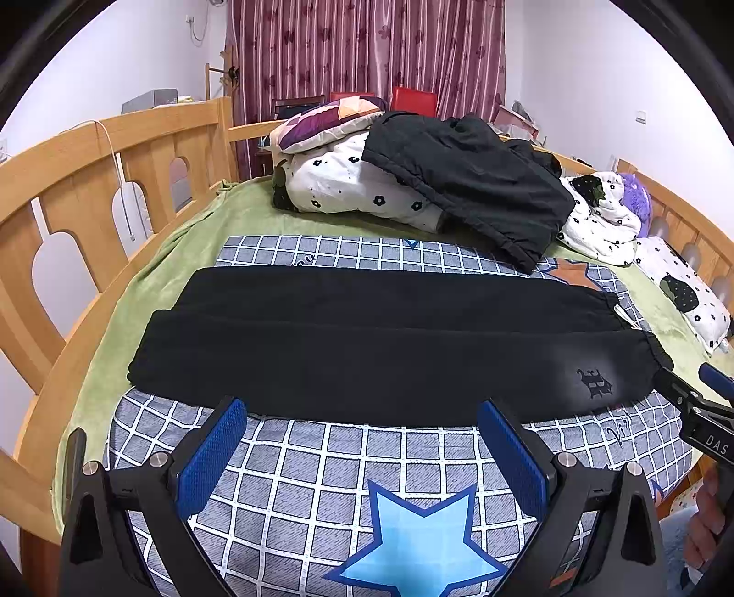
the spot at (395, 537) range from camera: 20.4cm
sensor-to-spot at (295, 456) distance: 26.6cm
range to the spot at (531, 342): 36.1cm
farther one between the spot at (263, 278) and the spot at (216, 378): The spot at (263, 278)
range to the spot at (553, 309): 45.7cm
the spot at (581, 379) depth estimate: 31.6cm
